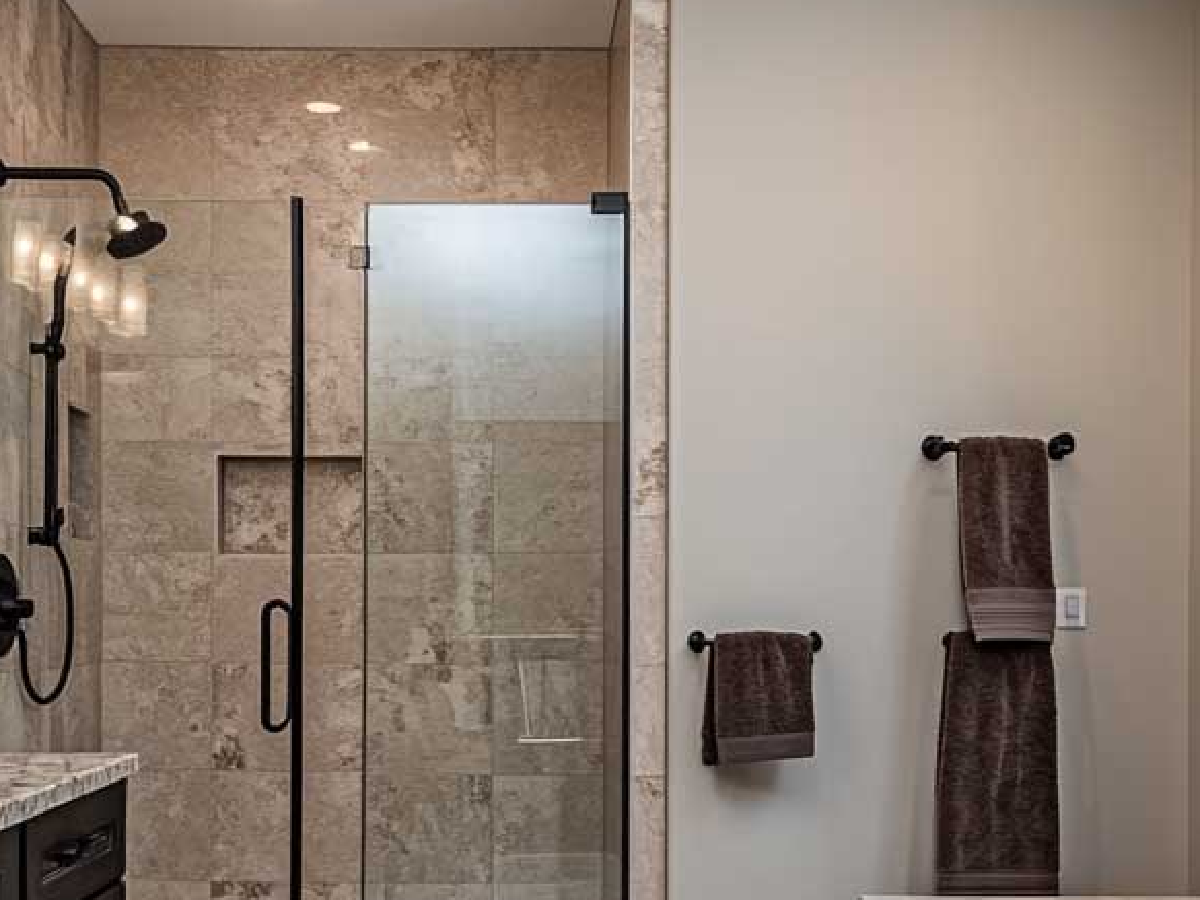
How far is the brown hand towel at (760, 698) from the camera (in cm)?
371.3
